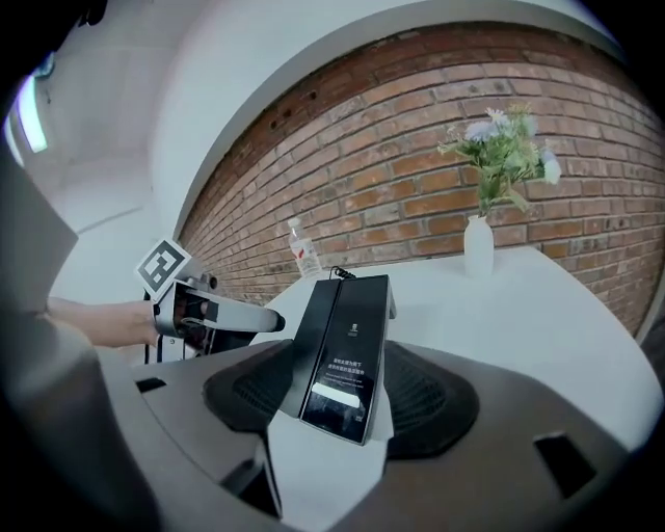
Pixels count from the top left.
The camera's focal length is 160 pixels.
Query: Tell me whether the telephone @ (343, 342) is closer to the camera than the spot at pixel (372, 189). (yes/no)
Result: yes
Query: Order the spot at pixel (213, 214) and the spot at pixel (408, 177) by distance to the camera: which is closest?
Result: spot at pixel (408, 177)
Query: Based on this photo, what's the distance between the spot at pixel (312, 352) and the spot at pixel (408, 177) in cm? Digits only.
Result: 46.6
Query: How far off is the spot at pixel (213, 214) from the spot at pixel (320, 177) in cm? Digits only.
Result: 92.6
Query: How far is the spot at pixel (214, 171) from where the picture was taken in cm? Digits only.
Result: 75.4
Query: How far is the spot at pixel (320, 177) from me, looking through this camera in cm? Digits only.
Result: 49.1
